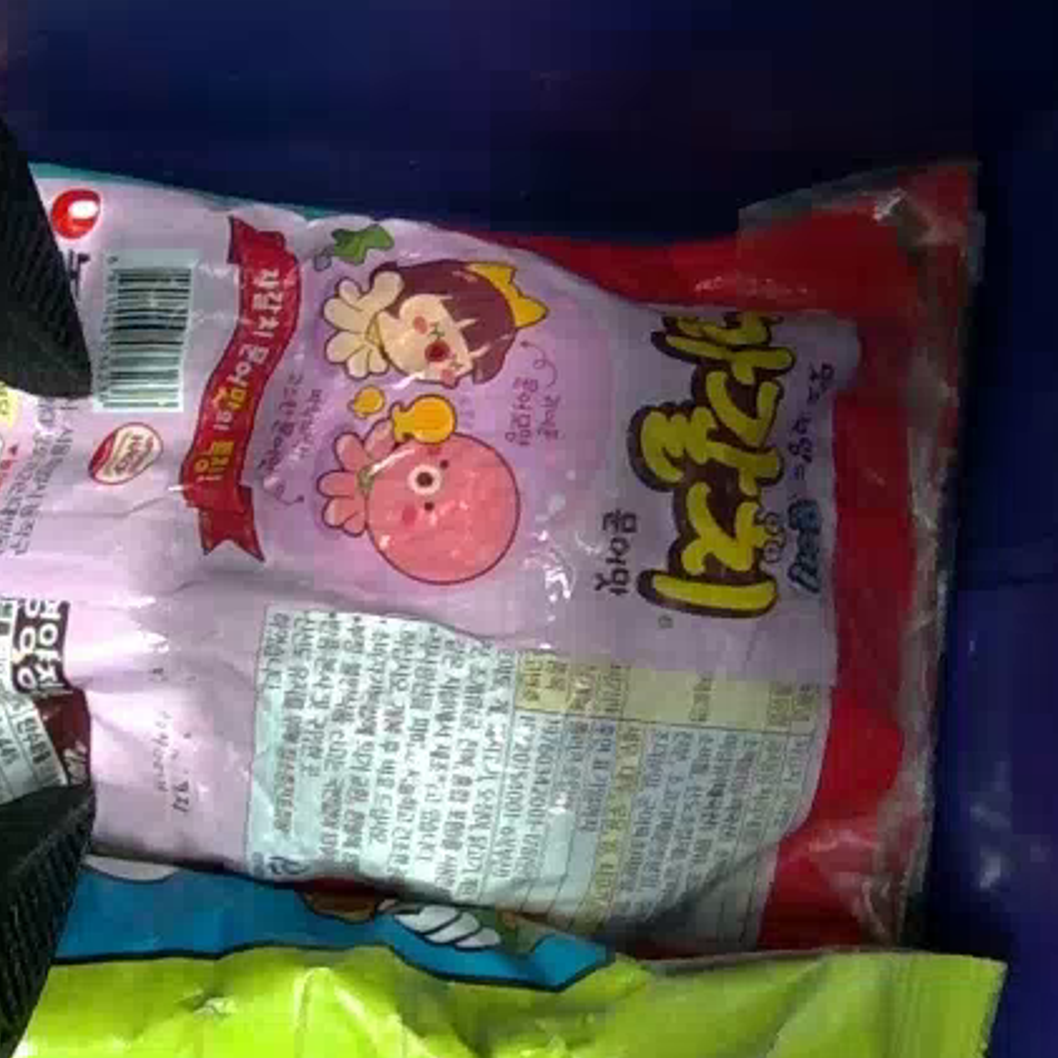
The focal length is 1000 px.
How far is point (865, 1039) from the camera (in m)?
0.156
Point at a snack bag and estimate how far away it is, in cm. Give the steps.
Position in the image: (446, 566)
Edge pixels: (355, 877), (403, 222)
Apparent size = sqrt((403 - 355)**2 + (877 - 222)**2) = 657 px
True size ~ 12.4 cm
Distance from the camera = focal length * true size / apparent size = 1000 * 12.4 / 657 = 18.9 cm
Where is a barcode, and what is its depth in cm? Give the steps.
Position in the image: (144, 292)
Edge pixels: (137, 407), (152, 254)
Apparent size = sqrt((152 - 137)**2 + (407 - 254)**2) = 154 px
True size ~ 2.9 cm
Distance from the camera = focal length * true size / apparent size = 1000 * 2.9 / 154 = 18.8 cm
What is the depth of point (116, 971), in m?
0.160
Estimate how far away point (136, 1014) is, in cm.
15.6
